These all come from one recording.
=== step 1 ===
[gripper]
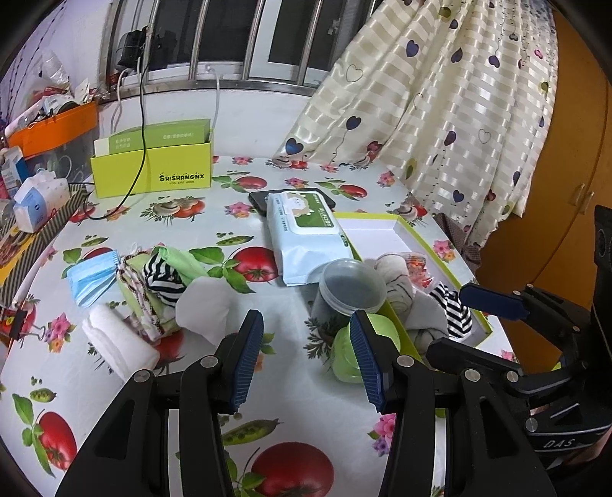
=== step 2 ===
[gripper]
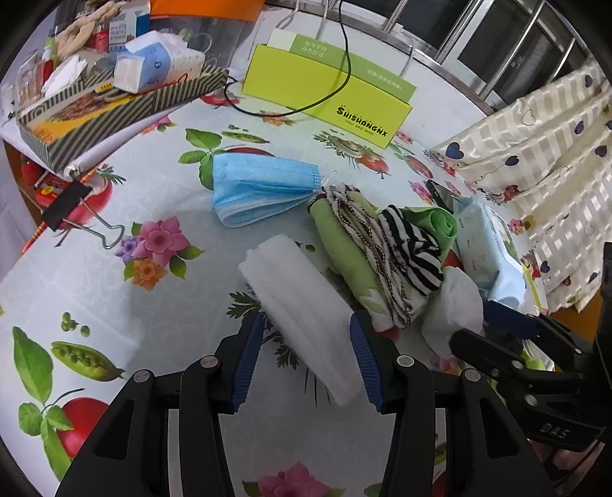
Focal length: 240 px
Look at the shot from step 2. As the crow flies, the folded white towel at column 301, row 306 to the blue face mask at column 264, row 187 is 89 millimetres.
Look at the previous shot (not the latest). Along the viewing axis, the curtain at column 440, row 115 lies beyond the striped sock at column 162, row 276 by 314 millimetres.
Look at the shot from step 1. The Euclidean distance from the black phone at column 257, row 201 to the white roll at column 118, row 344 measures 320 millimetres.
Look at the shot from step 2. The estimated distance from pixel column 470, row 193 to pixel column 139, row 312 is 674 millimetres.
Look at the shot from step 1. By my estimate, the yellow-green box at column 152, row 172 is 370 millimetres from the camera.
